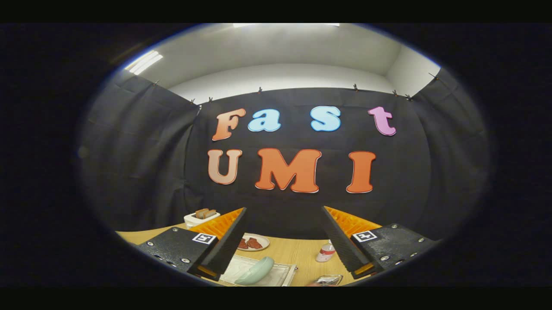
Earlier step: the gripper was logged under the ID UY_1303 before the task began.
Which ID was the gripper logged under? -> The gripper was logged under the ID UY_1303.
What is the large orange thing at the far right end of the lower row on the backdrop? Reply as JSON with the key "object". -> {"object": "letter I"}
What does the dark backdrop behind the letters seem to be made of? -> It seems to be made of black fabric.
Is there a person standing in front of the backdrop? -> No, nobody is there.
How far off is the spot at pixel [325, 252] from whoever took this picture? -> Its depth is about 44.6 cm.
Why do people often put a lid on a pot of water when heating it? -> A lid keeps the heat in, so the water boils sooner.
